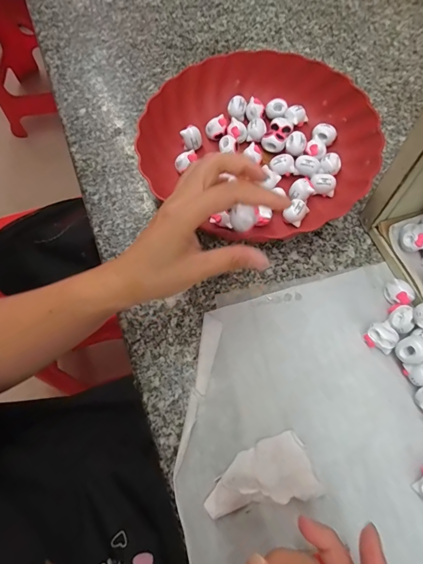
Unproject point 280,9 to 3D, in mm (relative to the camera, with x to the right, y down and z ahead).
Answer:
(103, -405, 517)

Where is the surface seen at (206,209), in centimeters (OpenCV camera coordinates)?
(-0.3, -4.6, 21.9)

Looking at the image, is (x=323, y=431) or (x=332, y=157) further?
(x=332, y=157)

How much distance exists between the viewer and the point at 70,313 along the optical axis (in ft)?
0.845

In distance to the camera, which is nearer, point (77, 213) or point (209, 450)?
point (209, 450)

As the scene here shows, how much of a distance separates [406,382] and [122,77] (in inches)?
19.64

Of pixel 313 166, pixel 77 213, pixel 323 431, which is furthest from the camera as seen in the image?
pixel 77 213

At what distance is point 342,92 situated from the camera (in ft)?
1.260

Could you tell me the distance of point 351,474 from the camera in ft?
0.880

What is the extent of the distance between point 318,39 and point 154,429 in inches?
21.31

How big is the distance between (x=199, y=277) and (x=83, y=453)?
0.762 ft

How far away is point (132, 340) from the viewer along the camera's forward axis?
32.4cm

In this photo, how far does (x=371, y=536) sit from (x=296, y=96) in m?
0.429

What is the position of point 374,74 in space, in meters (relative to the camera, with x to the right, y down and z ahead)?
(0.212, -0.269, 0.451)

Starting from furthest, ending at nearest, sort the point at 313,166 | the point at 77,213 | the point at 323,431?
1. the point at 77,213
2. the point at 313,166
3. the point at 323,431

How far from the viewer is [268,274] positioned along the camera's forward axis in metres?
0.343

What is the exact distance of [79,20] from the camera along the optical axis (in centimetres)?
53.6

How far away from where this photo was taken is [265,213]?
0.343 m

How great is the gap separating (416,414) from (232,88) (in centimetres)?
39.7

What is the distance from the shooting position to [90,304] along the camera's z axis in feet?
0.816

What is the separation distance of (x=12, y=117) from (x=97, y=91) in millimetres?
1327

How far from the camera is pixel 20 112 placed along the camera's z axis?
1522 mm

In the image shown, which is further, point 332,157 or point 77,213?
point 77,213
